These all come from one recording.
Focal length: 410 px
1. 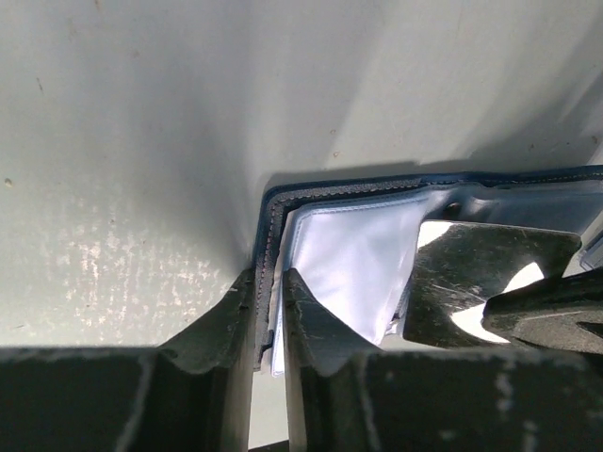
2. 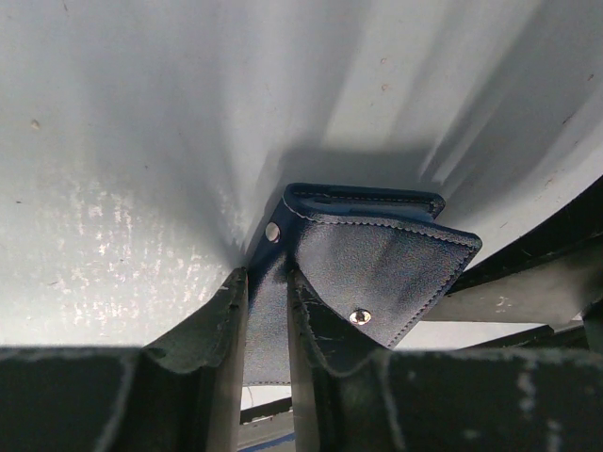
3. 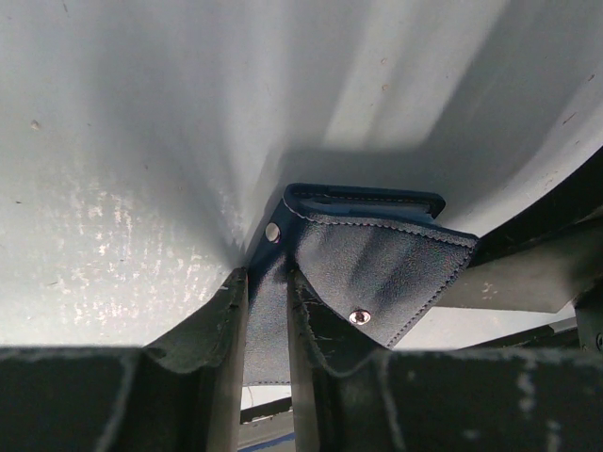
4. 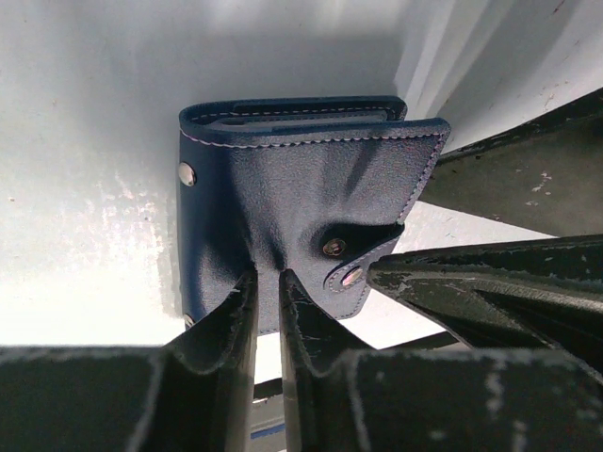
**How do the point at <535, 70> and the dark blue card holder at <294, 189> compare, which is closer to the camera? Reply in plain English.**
For the point at <535, 70> versus the dark blue card holder at <294, 189>, closer to the camera is the dark blue card holder at <294, 189>.

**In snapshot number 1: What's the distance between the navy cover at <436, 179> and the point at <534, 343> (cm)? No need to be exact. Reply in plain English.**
A string stretched from the navy cover at <436, 179> to the point at <534, 343> would measure 9 centimeters.

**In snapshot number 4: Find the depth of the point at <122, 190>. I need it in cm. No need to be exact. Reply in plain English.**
The range from the camera to the point at <122, 190> is 12 centimeters.

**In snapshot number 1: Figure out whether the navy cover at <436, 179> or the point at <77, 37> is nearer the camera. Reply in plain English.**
The nearer to the camera, of the point at <77, 37> and the navy cover at <436, 179>, is the point at <77, 37>.

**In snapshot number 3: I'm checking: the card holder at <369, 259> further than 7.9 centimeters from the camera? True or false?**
true

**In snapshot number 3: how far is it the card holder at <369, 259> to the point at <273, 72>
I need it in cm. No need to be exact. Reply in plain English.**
Straight-line distance, the card holder at <369, 259> to the point at <273, 72>: 8 centimeters.

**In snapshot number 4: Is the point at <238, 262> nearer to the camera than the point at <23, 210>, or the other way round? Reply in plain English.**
Comparing the point at <23, 210> with the point at <238, 262>, the nearer to the camera is the point at <23, 210>.

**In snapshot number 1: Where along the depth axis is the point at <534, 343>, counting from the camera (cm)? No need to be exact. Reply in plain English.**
The point at <534, 343> is at a depth of 18 centimeters.

